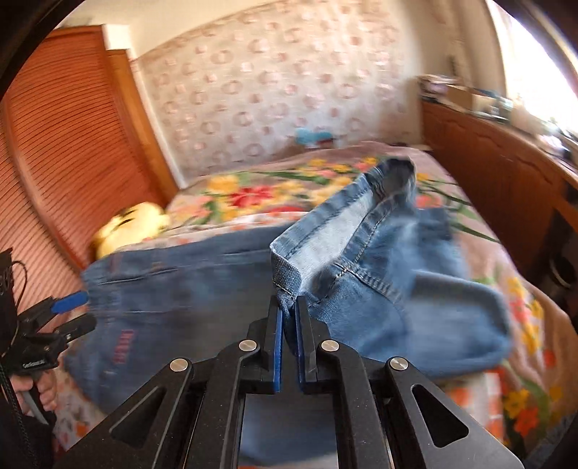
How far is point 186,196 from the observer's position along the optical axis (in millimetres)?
1142

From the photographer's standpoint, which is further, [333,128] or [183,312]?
[333,128]

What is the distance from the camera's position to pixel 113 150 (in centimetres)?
79.3

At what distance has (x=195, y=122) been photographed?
167.8cm

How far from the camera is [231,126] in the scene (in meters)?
1.709

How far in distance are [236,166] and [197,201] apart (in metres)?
1.039

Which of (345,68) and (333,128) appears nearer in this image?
(345,68)

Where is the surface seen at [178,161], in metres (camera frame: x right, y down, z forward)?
(-1.086, -0.850, 1.943)

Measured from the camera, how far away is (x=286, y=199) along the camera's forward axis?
0.935 m

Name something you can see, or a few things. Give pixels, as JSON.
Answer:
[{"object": "pants", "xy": [346, 252]}, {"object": "wooden sliding door", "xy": [72, 144]}]

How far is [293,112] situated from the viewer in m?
1.618

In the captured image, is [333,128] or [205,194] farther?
[333,128]

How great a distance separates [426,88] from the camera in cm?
122.6

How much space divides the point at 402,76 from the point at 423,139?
23.52 inches

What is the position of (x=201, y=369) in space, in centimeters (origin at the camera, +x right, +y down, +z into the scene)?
(-3.1, 4.4, 6.8)

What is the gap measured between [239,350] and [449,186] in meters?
1.043

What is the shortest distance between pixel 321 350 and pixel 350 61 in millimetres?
1950

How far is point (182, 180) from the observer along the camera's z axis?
2.080 metres
